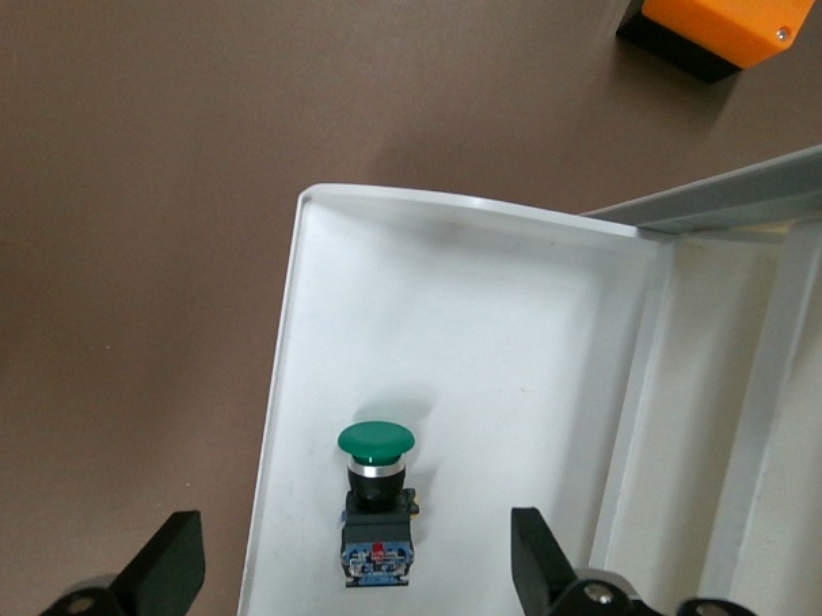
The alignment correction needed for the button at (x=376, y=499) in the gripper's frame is 0.4cm right and 3.5cm down.
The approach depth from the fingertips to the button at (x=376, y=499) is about 9.0cm.
